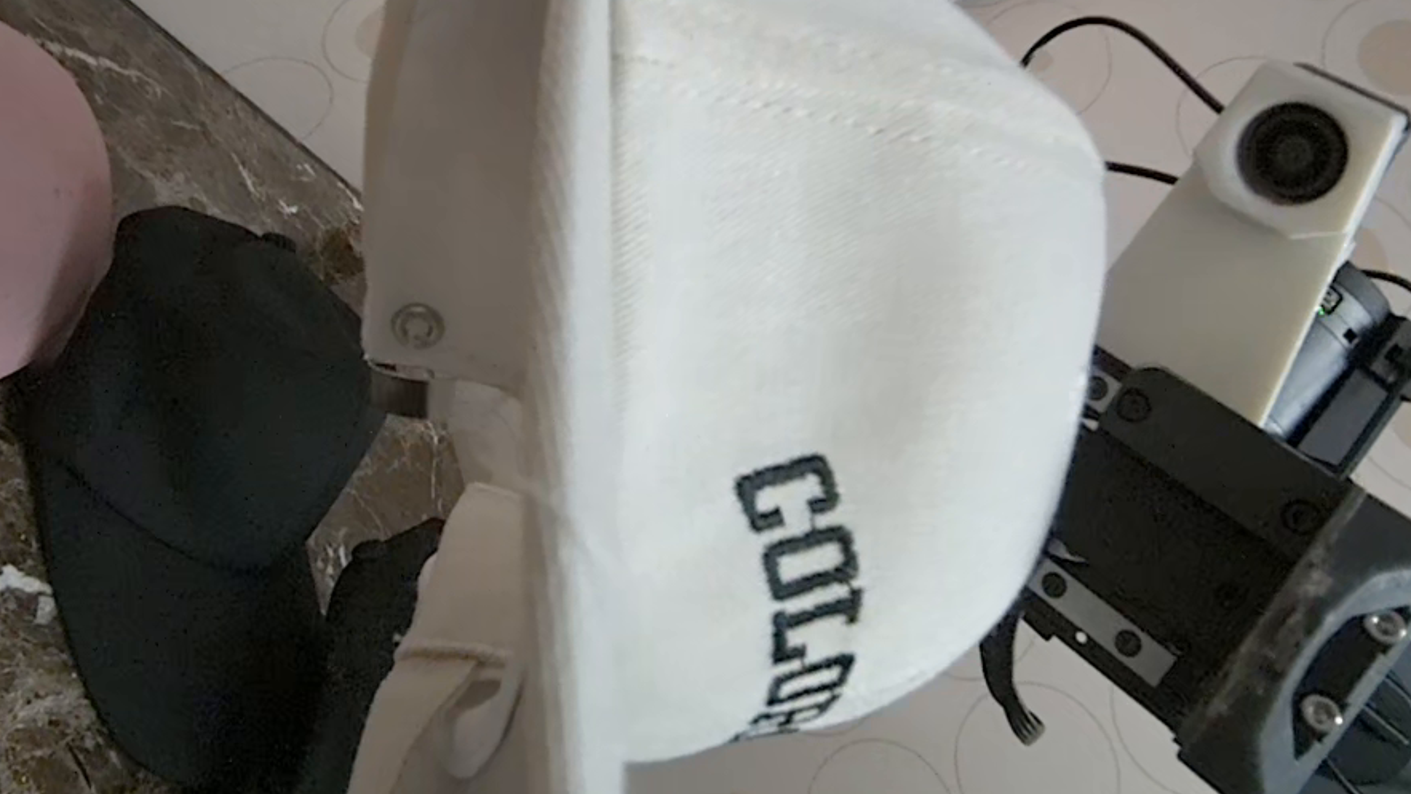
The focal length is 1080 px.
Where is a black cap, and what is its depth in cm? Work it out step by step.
Pixel: (203, 419)
Opposite edges: (27, 460), (313, 527)
Span in the image = √((313 − 27)² + (527 − 460)²) = 294 px
Real span ≈ 11.6 cm
Distance = focal length × real span / span in the image = 1080 × 11.6 / 294 = 42.6 cm
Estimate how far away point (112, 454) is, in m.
0.396
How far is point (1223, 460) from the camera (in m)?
0.249
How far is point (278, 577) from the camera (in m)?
0.464
